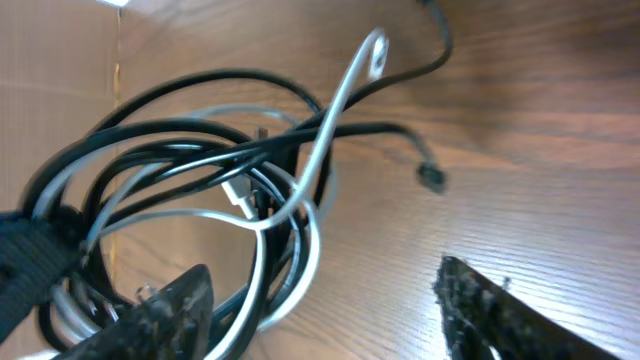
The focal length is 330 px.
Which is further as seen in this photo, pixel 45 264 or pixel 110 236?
pixel 110 236

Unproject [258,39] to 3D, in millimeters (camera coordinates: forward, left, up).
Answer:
(389, 70, 167)

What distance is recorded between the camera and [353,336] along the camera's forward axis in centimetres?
29.5

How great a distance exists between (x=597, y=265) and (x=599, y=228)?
0.020 m

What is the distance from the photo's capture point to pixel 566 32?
0.606 feet

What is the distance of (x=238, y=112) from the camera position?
1.374 feet

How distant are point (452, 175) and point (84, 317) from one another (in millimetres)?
221

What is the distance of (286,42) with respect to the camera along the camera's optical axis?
13.93 inches

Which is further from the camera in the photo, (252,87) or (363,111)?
(252,87)

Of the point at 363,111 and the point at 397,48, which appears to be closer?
the point at 397,48

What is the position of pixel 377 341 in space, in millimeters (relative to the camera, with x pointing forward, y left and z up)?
(276, -52, -140)

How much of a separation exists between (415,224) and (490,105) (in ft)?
0.328

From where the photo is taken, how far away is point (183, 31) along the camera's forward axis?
53.0 cm

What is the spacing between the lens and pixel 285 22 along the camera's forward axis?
35.5 centimetres

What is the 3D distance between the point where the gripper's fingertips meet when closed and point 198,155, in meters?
0.062

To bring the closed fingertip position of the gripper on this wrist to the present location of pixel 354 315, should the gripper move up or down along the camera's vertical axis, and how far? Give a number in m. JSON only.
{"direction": "down", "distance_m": 0.089}

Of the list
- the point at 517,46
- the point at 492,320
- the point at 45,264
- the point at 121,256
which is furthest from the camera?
the point at 121,256

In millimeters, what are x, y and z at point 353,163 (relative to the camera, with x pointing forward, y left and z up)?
(292, -33, 14)

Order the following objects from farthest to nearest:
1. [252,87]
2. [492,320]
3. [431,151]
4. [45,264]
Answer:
1. [252,87]
2. [431,151]
3. [45,264]
4. [492,320]

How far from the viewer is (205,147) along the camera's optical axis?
11.4 cm

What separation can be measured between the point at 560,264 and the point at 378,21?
0.724ft

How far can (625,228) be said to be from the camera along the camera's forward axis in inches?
6.65

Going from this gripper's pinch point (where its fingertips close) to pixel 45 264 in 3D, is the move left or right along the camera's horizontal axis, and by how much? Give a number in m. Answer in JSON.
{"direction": "left", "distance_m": 0.084}

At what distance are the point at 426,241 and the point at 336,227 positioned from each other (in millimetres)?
90

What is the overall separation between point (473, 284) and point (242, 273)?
376 millimetres

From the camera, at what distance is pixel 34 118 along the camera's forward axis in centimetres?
67.7

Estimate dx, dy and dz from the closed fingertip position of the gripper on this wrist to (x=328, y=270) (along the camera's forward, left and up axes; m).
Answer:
(0.221, -0.011, -0.054)
